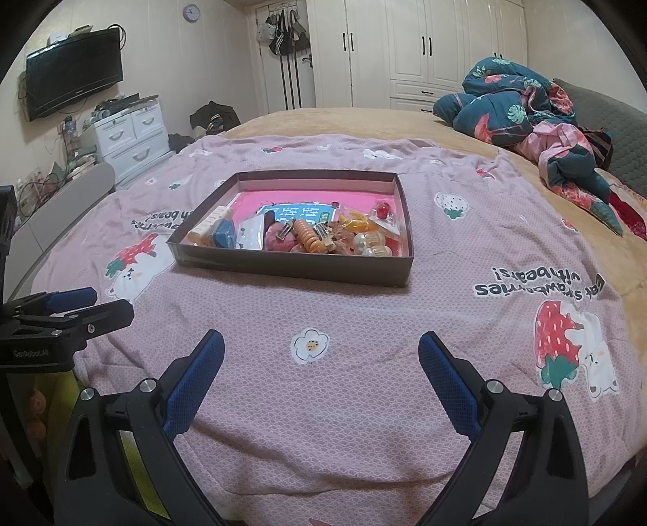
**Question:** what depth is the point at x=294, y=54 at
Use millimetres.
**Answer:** 2297

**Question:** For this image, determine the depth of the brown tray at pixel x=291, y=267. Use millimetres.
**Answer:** 265

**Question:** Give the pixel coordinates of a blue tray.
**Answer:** no blue tray in view

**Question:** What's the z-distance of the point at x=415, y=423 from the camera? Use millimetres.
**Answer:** 142

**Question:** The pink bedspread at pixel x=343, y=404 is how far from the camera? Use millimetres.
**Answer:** 161

